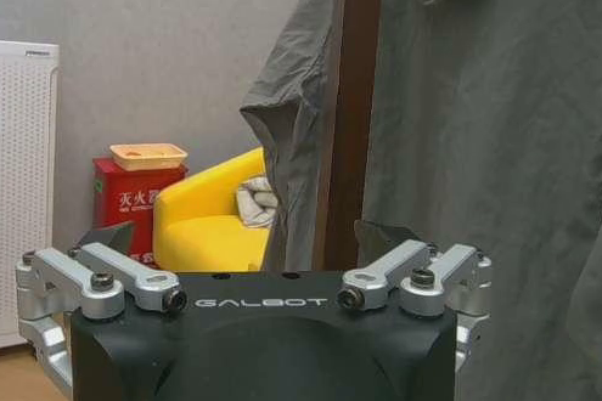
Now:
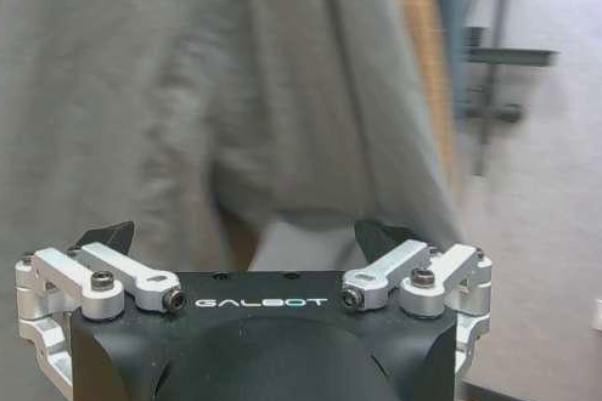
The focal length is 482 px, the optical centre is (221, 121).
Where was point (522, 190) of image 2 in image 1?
out of view
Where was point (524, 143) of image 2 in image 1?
out of view
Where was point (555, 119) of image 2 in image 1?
out of view
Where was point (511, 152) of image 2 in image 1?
out of view
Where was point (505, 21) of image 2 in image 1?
out of view
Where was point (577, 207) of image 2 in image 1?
out of view
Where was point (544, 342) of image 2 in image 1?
out of view
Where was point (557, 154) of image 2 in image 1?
out of view
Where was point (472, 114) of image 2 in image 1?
out of view
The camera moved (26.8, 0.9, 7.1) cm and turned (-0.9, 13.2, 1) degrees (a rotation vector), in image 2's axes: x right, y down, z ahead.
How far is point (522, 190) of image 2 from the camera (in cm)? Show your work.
In image 1: out of view, so can't triangulate
Depth ≈ 144.5 cm
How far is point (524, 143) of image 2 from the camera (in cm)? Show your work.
In image 1: out of view, so can't triangulate
Depth ≈ 143.4 cm
